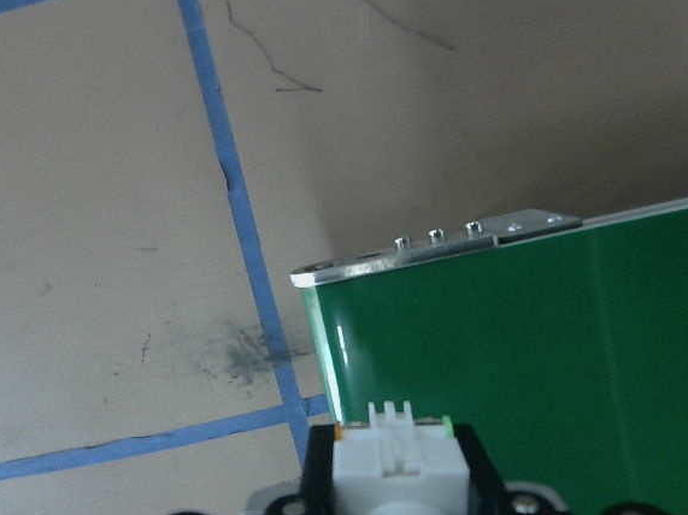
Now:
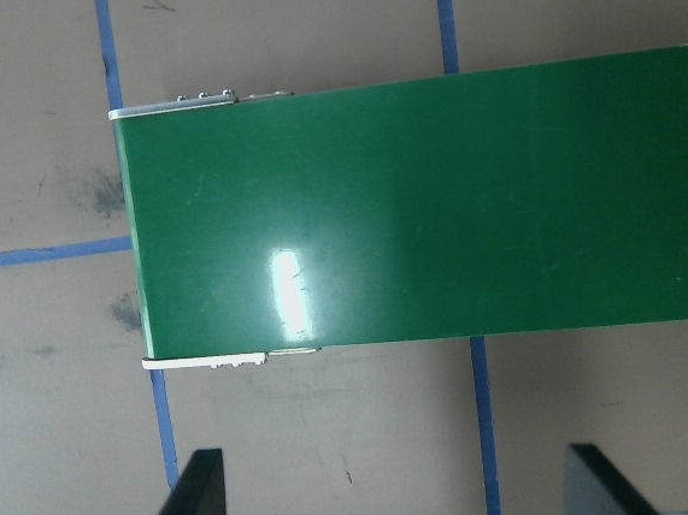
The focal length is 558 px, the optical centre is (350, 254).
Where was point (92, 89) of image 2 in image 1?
[208, 210]
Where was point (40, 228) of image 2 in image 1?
[149, 407]
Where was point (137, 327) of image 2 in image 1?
out of view
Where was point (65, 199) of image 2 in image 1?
[183, 364]
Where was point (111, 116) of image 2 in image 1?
[301, 280]
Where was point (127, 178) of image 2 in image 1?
[330, 368]
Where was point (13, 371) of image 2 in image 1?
out of view
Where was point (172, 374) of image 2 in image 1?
out of view
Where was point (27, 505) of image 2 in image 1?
out of view
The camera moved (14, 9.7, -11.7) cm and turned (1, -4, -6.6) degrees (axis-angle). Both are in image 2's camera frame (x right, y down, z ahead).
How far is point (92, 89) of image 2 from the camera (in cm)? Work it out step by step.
Match in image 1: (208, 210)
Lens distortion: small
With the camera's turn undone = (208, 210) rotated by (-1, 4, 6.6) degrees = (254, 207)
Parallax in x = 254 − 92 = 162 px
Pixels from centre = 254 − 350 = -96 px
Depth = (focal length × move right − pixels from centre × move ahead) / parallax = (558 × 14 − (-96) × (-11.7)) / 162 = (7812 − 1123.2) / 162 = 6688.8 / 162 = 41.3 cm
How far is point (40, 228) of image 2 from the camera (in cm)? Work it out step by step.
Match in image 1: (149, 407)
Lens distortion: small
With the camera's turn undone = (149, 407) rotated by (-1, 4, 6.6) degrees = (175, 392)
Parallax in y = 392 − 228 = 164 px
Pixels from centre = 392 − 254 = 138 px
Depth = (focal length × move down − pixels from centre × move ahead) / parallax = (558 × 9.7 − 138 × (-11.7)) / 164 = (5412.6 − (-1614.6)) / 164 = 7027.2 / 164 = 42.8 cm
